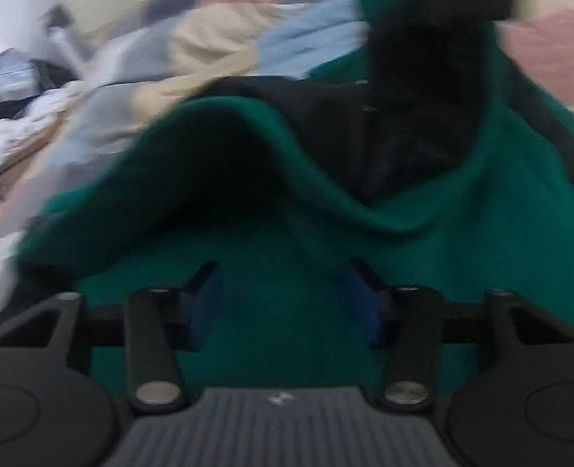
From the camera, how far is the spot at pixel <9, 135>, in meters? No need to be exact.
1.16 m.
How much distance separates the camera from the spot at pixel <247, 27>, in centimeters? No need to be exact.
73 cm.
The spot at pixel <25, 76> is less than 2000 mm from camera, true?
Yes.
